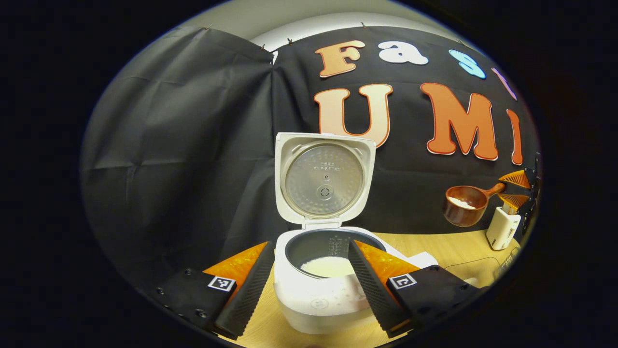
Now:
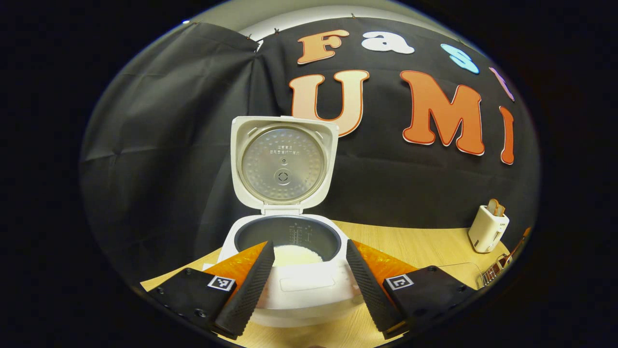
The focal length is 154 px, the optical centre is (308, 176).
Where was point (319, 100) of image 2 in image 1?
[346, 115]
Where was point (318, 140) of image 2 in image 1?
[358, 156]
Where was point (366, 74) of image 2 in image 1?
[389, 88]
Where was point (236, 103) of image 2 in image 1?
[260, 116]
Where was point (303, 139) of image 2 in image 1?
[344, 156]
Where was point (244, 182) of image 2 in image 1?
[287, 199]
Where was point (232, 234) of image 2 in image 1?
[281, 250]
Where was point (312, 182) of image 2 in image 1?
[351, 196]
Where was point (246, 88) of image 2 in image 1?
[269, 101]
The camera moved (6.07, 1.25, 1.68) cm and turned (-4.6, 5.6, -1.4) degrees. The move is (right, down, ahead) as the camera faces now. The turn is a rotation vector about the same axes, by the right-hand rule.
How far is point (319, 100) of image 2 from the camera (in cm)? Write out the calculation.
Same point in image 1: (346, 115)
Lens distortion: too large to triangulate
Estimated depth ≈ 50.8 cm
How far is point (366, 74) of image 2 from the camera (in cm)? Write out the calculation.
Same point in image 1: (389, 88)
Lens distortion: too large to triangulate
Estimated depth ≈ 38.9 cm
